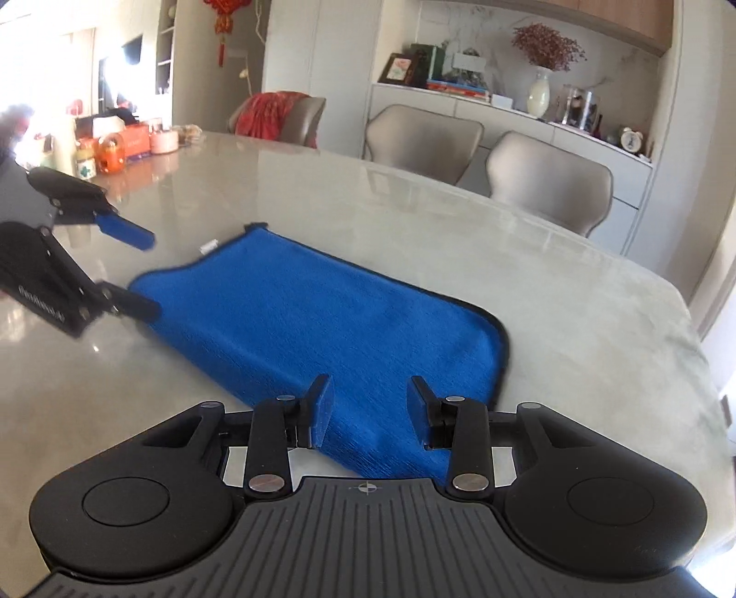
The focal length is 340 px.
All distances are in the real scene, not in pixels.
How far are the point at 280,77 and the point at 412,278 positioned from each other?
183.6 cm

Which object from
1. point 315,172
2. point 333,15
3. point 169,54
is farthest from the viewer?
point 169,54

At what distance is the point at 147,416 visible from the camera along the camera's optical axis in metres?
0.17

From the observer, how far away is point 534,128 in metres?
1.09

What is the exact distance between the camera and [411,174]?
703 millimetres

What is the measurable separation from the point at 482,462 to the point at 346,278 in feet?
0.83

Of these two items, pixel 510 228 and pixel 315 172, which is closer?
pixel 510 228

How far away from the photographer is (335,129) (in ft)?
5.15

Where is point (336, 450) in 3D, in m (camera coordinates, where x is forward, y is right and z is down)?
(0.175, -0.019, 0.079)

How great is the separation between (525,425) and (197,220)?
44.5 cm

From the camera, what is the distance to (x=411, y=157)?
1.21 meters

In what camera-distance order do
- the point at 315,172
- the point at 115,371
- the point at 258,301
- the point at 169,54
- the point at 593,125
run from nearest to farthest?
the point at 115,371
the point at 258,301
the point at 315,172
the point at 593,125
the point at 169,54

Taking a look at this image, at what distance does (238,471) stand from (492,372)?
0.593 feet

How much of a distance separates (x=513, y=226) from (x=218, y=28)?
131.35 inches

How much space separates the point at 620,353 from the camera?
11.18 inches

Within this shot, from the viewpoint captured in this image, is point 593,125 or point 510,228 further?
point 593,125

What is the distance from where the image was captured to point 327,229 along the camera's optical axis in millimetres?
413

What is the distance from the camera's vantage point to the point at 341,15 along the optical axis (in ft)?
4.03

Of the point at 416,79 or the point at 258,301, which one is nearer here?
the point at 258,301

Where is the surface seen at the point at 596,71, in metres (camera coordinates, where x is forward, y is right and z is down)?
(1.037, 1.019, -1.051)

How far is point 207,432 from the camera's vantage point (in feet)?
0.24

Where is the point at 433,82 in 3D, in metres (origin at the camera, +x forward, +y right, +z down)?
(1.337, 0.286, -1.024)

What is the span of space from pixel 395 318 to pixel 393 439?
11.1 centimetres
